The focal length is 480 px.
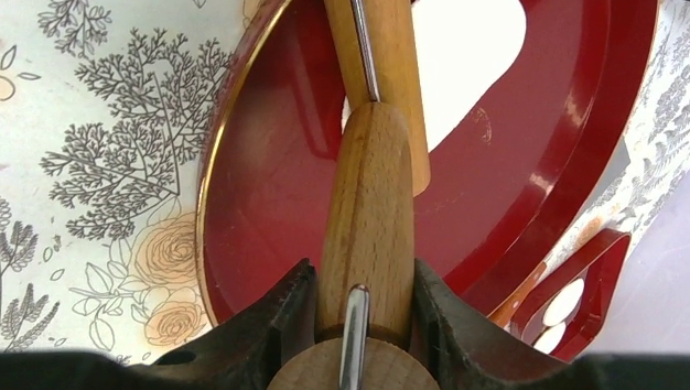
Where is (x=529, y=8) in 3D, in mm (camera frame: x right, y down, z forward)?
(96, -97, 245)

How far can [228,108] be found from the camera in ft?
0.501

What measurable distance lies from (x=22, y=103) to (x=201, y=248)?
70 millimetres

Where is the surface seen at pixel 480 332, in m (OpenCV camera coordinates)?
(0.025, 0.025, 0.085)

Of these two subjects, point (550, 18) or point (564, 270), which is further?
point (564, 270)

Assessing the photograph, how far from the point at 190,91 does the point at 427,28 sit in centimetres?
10.5

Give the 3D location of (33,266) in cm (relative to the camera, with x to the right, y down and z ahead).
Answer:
(-11.1, 2.6, 17.2)

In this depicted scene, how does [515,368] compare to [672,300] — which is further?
[672,300]

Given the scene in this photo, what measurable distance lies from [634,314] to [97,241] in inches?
25.50

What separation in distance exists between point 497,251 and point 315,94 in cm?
22.4

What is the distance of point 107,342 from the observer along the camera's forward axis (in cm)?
20.8

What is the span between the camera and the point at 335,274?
11.8cm

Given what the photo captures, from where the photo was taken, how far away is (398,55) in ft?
0.551

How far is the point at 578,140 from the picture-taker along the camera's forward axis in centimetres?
34.1

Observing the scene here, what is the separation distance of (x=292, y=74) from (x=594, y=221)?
39.7cm

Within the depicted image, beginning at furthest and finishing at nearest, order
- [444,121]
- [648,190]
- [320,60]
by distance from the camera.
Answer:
[648,190] > [444,121] > [320,60]

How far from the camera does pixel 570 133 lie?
337mm

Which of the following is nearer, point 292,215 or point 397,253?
point 397,253

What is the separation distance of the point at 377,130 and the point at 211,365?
0.105m

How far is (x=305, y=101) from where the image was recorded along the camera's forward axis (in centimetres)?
19.9

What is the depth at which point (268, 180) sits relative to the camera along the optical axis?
208 millimetres

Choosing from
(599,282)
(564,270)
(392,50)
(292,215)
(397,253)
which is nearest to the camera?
(397,253)

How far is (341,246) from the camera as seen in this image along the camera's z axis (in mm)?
124
